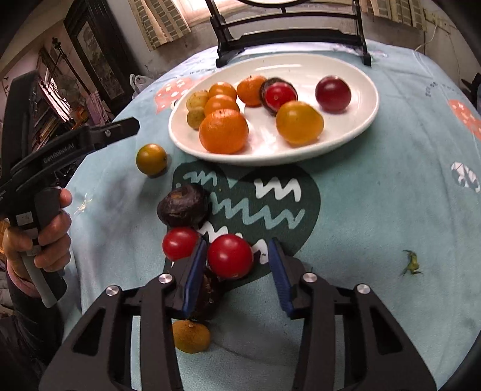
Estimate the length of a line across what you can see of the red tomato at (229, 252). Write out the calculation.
Real size: about 3.0 cm
Edge pixels: (229, 233), (231, 279)
Apparent size = sqrt((231 - 229)^2 + (279 - 233)^2) = 46 px
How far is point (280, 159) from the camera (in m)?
0.127
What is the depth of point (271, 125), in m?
0.184
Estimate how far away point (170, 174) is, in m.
0.200
